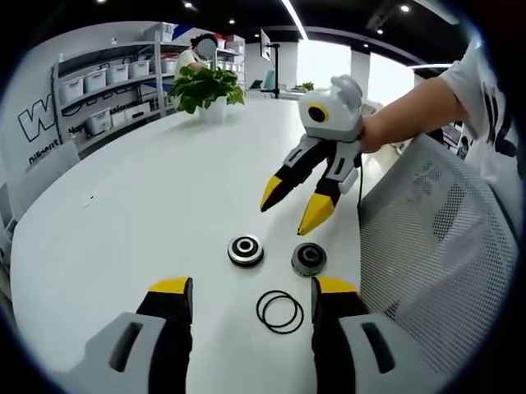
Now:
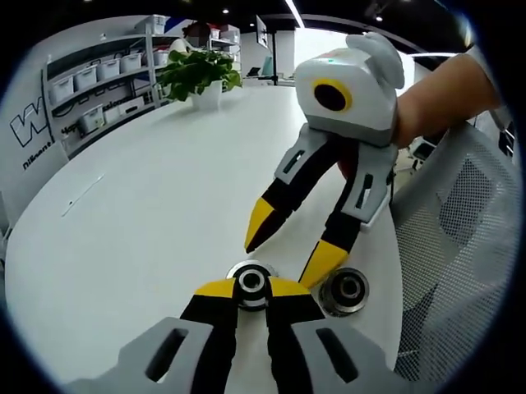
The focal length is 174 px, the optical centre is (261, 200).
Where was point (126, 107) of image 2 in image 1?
[133, 112]
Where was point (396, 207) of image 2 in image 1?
[363, 207]
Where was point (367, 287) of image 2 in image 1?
[325, 255]
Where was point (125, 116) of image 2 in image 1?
[131, 121]
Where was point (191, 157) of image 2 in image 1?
[201, 164]
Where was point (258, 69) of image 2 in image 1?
[261, 82]
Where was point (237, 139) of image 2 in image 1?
[239, 151]
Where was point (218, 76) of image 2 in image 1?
[223, 92]
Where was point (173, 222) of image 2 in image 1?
[189, 211]
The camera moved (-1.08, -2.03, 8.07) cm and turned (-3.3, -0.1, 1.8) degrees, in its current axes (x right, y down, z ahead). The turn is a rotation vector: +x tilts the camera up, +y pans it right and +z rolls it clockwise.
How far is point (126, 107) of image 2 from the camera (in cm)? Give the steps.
Match in image 1: (133, 112)
Lens distortion: too large to triangulate
Depth by eye ≈ 150.7 cm
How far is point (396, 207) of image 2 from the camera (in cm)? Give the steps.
Match in image 1: (363, 207)
Lens distortion: too large to triangulate
Depth by eye ≈ 20.7 cm
